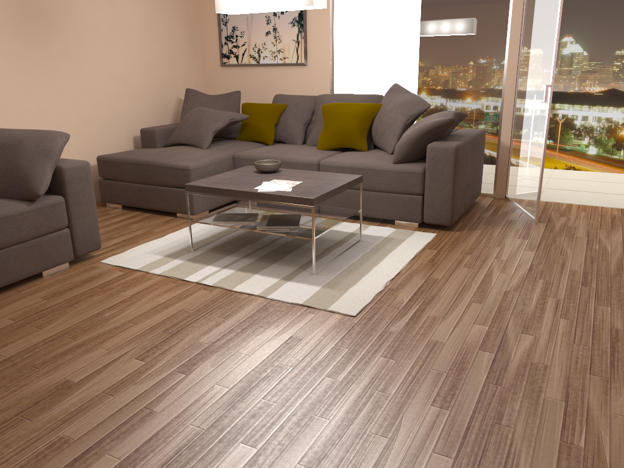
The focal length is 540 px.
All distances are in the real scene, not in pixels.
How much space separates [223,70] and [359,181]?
11.7 feet

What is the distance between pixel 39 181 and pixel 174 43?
358 cm

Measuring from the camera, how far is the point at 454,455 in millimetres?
2047

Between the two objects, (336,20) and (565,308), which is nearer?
(565,308)

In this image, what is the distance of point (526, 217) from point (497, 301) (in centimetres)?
207

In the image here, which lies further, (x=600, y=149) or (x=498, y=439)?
(x=600, y=149)

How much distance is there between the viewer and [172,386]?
99.0 inches

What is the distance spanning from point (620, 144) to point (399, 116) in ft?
17.7

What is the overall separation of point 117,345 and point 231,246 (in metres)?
1.64

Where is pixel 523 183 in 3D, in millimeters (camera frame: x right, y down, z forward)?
(2066, -498, 5288)

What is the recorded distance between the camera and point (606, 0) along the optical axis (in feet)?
27.5

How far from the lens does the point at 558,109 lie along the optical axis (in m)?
9.27

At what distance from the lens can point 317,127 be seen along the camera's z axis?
5882mm

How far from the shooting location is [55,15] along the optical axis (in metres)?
5.21

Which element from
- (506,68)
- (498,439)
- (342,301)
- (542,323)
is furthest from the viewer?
(506,68)

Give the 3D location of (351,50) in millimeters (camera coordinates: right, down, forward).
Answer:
(451, -2109, 6202)

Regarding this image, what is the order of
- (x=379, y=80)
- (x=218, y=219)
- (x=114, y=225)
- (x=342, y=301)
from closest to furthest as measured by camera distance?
(x=342, y=301) < (x=218, y=219) < (x=114, y=225) < (x=379, y=80)

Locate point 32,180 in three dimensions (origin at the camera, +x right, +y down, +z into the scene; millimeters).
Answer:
(-1912, -365, 3699)

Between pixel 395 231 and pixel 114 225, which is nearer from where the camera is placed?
pixel 395 231

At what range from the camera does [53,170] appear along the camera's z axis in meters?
3.84

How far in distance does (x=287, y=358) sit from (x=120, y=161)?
11.5ft

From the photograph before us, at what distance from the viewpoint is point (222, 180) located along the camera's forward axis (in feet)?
13.9

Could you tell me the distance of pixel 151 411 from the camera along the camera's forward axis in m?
2.34
